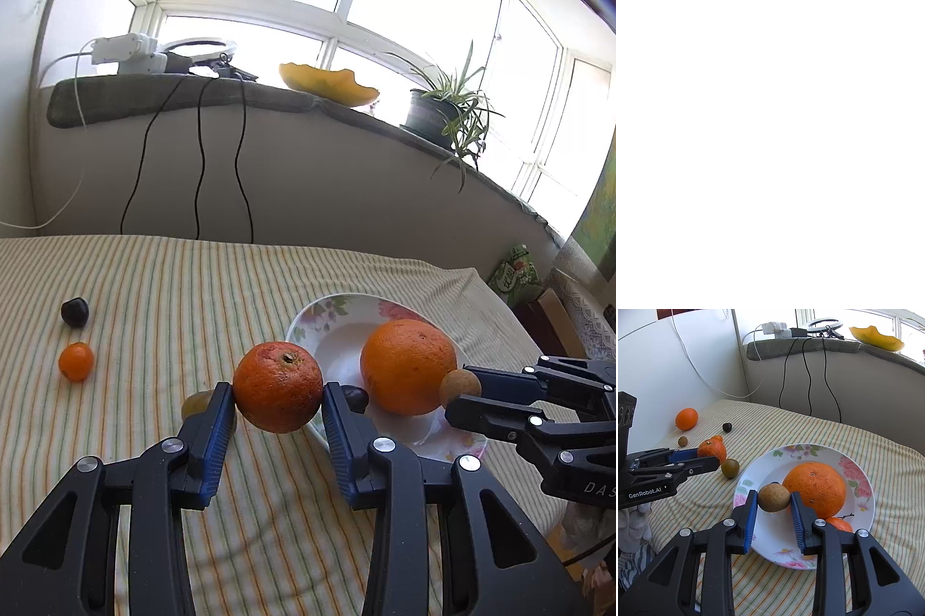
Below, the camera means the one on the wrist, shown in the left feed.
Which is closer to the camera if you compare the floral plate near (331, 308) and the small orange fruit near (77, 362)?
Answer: small orange fruit
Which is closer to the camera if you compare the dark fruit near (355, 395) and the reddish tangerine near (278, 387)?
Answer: reddish tangerine
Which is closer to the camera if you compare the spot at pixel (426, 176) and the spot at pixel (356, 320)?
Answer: spot at pixel (356, 320)
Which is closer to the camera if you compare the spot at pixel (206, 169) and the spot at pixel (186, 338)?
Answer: spot at pixel (186, 338)
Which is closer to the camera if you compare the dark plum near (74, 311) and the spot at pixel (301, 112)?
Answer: dark plum near (74, 311)
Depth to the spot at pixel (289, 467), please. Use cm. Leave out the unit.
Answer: 15.7
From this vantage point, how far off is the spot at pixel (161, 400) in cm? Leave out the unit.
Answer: 16.4
